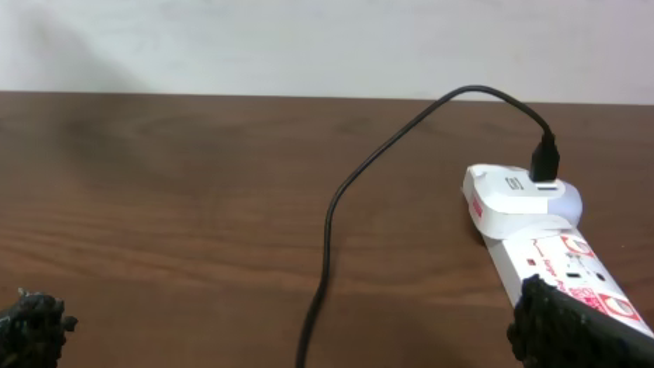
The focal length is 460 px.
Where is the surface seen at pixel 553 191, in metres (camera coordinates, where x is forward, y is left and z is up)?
(0.340, -0.158, -0.005)

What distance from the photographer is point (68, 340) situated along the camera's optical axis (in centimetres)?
27.9

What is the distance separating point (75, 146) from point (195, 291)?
0.28 m

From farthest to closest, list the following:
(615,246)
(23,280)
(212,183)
(212,183), (615,246), (23,280)

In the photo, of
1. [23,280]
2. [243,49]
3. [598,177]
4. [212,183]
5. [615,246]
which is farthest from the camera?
[243,49]

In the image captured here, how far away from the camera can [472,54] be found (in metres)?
0.59

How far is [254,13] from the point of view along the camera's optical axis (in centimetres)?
56.2

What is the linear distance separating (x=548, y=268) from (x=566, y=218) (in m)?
0.05

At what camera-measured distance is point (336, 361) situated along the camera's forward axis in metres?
0.28

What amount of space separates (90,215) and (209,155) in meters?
0.14

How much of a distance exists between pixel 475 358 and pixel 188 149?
0.34 metres

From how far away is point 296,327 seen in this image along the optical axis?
299 mm

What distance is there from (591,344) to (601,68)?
0.62 metres

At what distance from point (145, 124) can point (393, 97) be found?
0.33 meters

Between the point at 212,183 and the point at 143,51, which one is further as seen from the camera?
the point at 143,51

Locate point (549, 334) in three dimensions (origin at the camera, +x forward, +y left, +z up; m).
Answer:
(0.089, -0.040, -0.028)

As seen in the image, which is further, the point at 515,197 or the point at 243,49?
the point at 243,49

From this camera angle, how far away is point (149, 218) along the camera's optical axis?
386 mm

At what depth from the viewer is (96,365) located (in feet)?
0.88

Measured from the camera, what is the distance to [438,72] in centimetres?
60.3

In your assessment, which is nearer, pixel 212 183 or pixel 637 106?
pixel 212 183

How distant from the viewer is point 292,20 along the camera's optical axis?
0.57 m

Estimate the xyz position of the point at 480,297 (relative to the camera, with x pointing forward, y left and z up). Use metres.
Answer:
(0.330, -0.104, -0.077)
